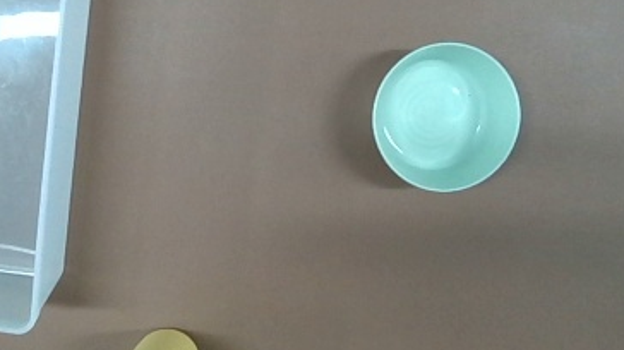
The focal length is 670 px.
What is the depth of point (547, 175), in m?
0.583
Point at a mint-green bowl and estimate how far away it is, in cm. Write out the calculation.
Position in the image: (444, 117)
Opposite edges: (372, 117), (520, 117)
Size in the image = 520 − 372 = 148 px
Physical size ≈ 11.9 cm
Distance from the camera = focal length × physical size ÷ size in the image = 670 × 11.9 ÷ 148 = 53.9 cm
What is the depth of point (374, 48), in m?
0.570
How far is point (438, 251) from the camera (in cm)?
58.8
